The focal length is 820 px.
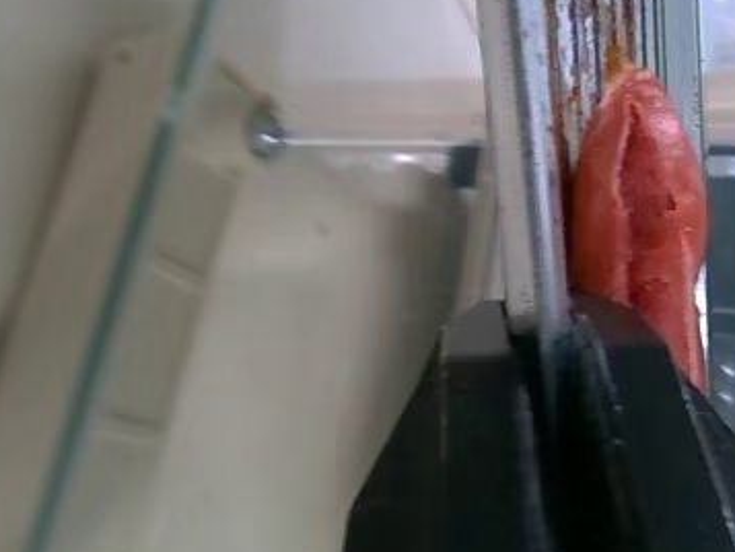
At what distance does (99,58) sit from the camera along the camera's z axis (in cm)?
19.2

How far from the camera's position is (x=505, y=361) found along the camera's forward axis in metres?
0.073

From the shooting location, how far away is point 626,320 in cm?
7.8

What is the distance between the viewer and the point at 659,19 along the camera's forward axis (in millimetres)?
151

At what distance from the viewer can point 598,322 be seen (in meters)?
0.077

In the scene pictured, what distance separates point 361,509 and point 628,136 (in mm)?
55

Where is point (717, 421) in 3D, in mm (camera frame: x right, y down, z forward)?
(30, 12, 67)

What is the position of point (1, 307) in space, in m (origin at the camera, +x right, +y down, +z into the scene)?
(-0.073, 0.006, 0.172)

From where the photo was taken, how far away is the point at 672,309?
0.093 m

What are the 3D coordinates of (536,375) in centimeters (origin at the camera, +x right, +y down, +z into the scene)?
(1.6, 0.9, 7.5)

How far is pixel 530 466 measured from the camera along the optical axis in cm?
6.3

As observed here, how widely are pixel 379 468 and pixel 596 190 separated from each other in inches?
1.64

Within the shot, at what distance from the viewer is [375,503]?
66mm

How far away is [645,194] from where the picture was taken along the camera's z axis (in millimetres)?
92
